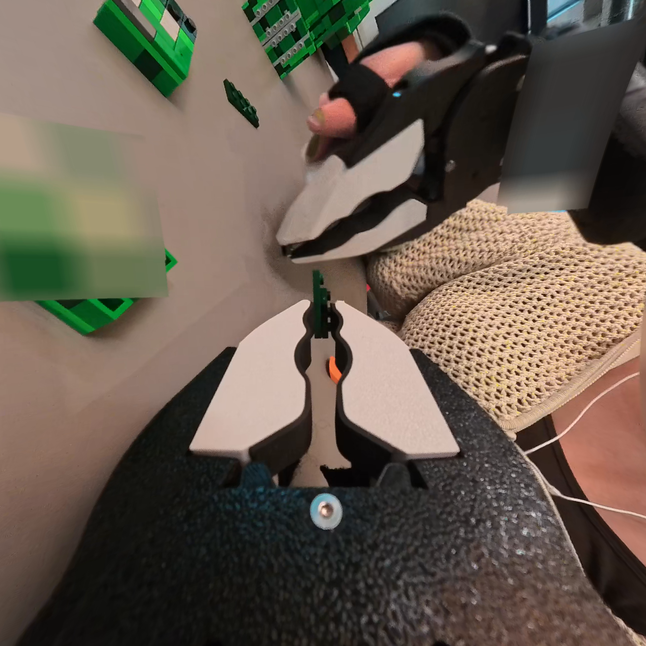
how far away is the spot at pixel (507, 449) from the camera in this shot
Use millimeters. 64
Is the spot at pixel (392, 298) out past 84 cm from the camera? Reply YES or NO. NO
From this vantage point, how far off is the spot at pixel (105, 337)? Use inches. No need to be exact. 3
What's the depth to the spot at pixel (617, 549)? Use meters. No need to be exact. 0.22
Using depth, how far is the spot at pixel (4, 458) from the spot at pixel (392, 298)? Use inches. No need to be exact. 15
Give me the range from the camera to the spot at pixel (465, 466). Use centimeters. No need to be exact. 6
